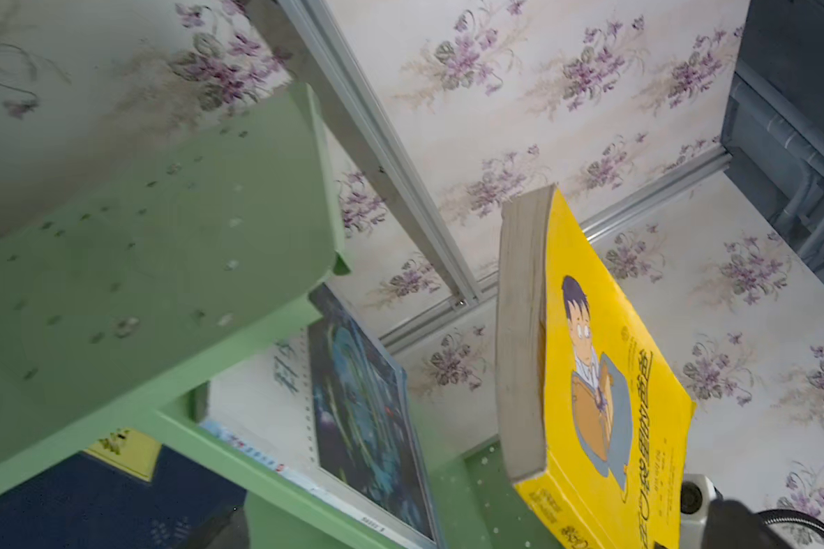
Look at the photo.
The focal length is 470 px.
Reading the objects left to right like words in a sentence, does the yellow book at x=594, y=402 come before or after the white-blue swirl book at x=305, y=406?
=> After.
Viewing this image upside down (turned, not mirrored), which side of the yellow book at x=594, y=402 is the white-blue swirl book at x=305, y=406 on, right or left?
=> Right.
